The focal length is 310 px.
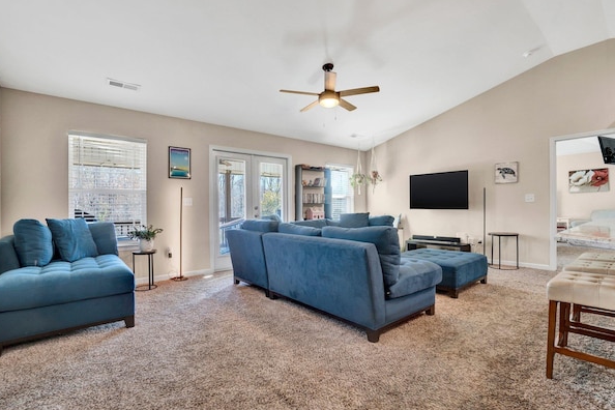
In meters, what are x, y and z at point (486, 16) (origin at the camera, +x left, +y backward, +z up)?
(-2.02, -3.41, 2.13)

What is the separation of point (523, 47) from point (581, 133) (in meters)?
1.53

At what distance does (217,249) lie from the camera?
517cm

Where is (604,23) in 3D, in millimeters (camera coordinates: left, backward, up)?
(-3771, -3792, 2309)

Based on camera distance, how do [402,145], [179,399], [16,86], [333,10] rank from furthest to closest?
[402,145], [16,86], [333,10], [179,399]

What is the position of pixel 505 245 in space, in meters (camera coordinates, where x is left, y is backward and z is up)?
(-3.42, -5.23, -0.70)

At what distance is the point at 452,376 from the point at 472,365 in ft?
0.73

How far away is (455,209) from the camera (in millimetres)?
5713

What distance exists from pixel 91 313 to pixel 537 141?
6191 millimetres

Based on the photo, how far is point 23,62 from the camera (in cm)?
319

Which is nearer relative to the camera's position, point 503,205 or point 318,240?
point 318,240

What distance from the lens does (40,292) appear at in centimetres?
248

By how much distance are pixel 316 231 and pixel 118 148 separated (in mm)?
3061

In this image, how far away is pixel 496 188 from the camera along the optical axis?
17.3ft

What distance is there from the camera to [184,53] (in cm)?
332

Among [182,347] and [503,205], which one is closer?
[182,347]

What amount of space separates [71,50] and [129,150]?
149 centimetres

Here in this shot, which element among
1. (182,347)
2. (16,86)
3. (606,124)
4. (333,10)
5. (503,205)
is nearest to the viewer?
(182,347)

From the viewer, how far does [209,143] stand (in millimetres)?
5028

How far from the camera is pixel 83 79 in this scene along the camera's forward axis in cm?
352

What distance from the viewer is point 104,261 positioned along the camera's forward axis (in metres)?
3.23

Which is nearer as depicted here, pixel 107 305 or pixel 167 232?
pixel 107 305

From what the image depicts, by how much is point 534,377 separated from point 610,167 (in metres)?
7.98
